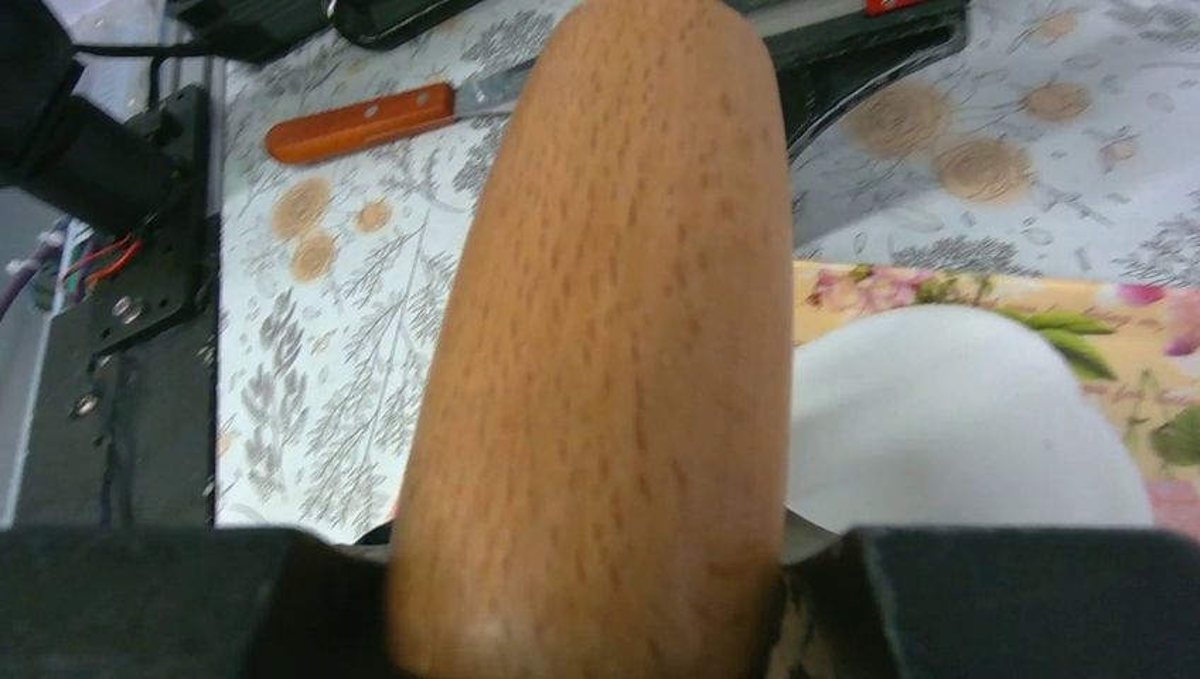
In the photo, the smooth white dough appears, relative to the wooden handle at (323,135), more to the right.
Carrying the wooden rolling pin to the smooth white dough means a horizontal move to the right in the frame.
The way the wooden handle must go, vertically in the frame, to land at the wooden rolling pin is down.
